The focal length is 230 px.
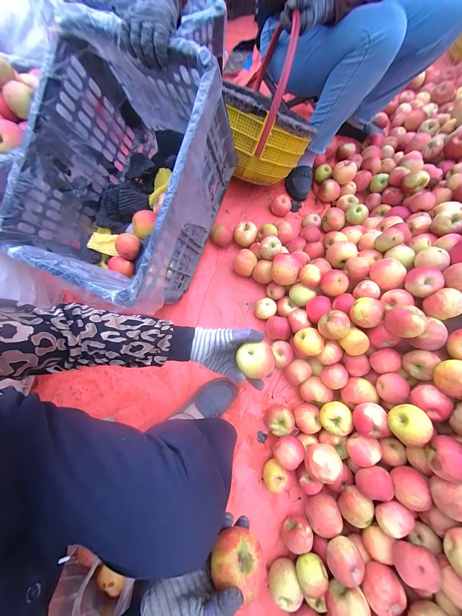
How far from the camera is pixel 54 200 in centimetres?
57.8

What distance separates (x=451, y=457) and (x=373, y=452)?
139 mm

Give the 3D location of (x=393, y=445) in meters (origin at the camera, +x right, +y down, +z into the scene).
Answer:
(0.383, 0.324, 0.551)

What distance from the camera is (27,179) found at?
1.639ft

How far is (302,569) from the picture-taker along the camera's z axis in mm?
499

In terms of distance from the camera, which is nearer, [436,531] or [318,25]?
[436,531]

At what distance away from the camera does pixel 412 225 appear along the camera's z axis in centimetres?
68.4

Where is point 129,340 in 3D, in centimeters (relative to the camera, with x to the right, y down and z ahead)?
(-15.9, 5.1, 36.6)

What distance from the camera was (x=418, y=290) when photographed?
0.542 meters

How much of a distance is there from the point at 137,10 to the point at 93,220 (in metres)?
0.468

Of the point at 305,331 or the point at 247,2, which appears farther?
the point at 247,2

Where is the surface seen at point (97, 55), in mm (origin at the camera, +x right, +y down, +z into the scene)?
(-301, -568, 527)

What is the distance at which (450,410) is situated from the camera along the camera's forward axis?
46.5 cm

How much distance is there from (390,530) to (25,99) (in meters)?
1.291

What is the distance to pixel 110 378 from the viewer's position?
662mm

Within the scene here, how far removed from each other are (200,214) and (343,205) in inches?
22.28

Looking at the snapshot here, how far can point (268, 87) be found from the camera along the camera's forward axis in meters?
0.879

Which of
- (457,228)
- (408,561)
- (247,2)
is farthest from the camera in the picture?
(247,2)

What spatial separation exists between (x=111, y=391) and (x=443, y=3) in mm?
1302

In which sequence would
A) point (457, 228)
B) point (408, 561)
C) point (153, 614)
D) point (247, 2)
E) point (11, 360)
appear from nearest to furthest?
point (11, 360) < point (153, 614) < point (408, 561) < point (457, 228) < point (247, 2)

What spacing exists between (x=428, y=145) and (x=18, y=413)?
4.326ft

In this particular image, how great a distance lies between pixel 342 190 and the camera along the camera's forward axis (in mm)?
869

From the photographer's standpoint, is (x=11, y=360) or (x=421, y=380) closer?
(x=11, y=360)
